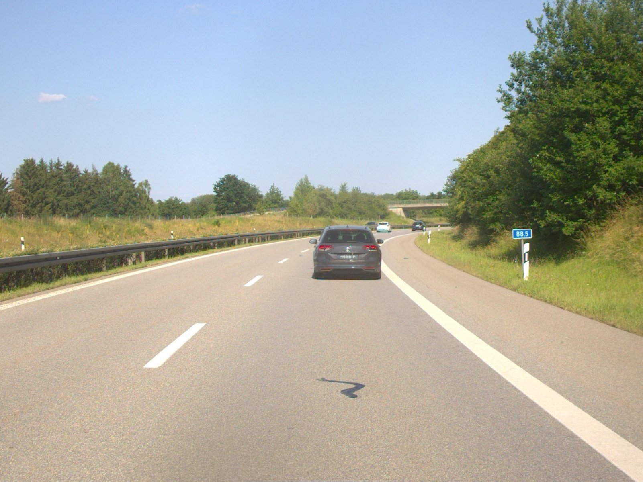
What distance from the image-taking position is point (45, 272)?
3230 cm

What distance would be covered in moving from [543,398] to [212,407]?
2836 mm

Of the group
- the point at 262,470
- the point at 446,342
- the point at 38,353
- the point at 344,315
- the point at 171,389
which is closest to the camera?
the point at 262,470

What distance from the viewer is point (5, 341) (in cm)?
1668

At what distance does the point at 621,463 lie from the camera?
863cm

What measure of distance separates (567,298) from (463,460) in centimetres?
1720

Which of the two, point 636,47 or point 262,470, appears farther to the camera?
point 636,47

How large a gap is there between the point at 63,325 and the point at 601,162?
94.8 feet

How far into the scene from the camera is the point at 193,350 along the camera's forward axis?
15730 millimetres

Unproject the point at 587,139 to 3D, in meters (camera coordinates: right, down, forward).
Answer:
(8.56, -3.25, 44.27)

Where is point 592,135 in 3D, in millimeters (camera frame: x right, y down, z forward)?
(8890, -3460, 45233)

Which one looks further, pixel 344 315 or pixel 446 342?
pixel 344 315

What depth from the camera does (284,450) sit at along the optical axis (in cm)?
918

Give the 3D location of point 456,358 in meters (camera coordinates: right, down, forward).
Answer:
(1.47, 1.28, 15.03)

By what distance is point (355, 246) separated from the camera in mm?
34095

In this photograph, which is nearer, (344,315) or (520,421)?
(520,421)

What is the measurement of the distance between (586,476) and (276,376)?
5324 millimetres

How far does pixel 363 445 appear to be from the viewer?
30.6ft

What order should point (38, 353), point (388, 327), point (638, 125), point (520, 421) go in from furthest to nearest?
1. point (638, 125)
2. point (388, 327)
3. point (38, 353)
4. point (520, 421)

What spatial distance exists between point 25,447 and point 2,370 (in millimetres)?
4579

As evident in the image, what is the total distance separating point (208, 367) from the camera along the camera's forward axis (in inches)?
550

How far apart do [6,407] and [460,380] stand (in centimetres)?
439

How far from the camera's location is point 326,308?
75.7 feet
